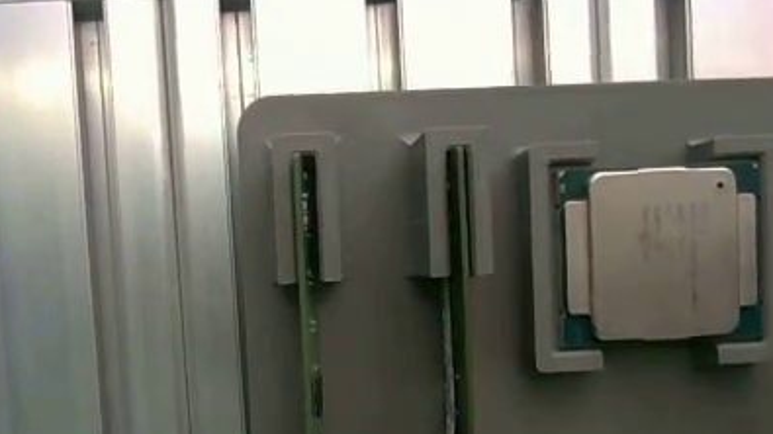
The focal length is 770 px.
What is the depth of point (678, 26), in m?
0.214
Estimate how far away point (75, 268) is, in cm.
21.2
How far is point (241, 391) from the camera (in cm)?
21.3
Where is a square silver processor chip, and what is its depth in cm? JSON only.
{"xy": [666, 284], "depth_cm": 19.3}
